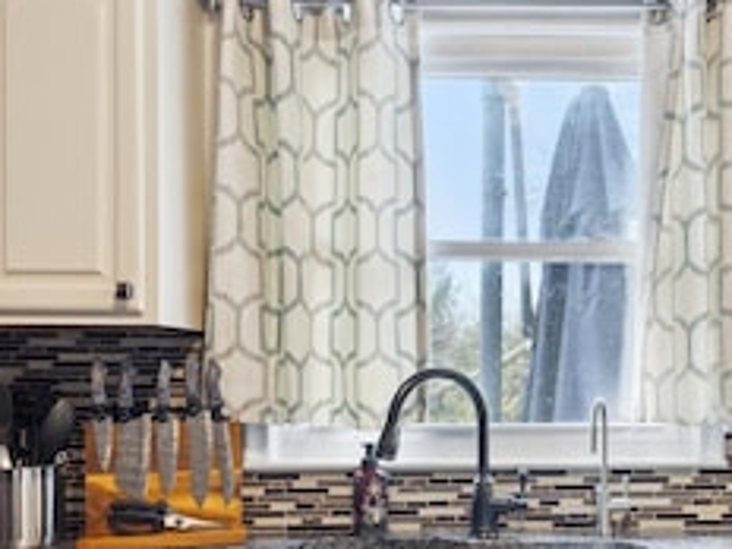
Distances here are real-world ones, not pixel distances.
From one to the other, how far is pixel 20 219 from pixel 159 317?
1.02 feet

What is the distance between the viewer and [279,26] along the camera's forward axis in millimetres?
2279

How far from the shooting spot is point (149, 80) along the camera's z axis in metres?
2.05

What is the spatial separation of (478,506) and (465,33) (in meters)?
1.09

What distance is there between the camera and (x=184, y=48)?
2.24m

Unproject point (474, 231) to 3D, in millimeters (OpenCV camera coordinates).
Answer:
(265, -96, 2338)

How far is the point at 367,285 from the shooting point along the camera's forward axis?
7.23ft

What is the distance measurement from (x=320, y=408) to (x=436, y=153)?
664mm

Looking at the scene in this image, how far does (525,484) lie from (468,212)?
65 centimetres

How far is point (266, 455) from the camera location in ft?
7.41

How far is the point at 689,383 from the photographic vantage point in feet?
6.81

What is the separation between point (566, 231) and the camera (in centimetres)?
231

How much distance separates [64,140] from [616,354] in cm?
124

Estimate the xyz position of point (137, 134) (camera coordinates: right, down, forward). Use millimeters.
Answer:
(-420, -258, 2035)

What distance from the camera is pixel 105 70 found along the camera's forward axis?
2.05 m

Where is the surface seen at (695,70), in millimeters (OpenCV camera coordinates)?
(730, -446, 2145)

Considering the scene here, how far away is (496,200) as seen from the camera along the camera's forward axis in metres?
2.34

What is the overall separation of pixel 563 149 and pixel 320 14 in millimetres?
623
